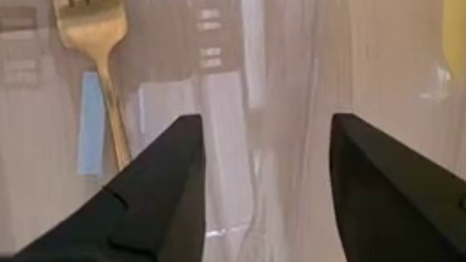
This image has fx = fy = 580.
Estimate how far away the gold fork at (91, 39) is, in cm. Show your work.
Actual size ≈ 2.2 cm
Endpoints: (66, 45), (127, 32)
Apparent size = √((127 - 66)² + (45 - 32)²) = 62 px
Distance = focal length × actual size / apparent size = 580 × 2.2 / 62 = 20.6 cm
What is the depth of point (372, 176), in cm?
8.1
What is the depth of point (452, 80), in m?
0.243
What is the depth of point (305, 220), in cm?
24.0
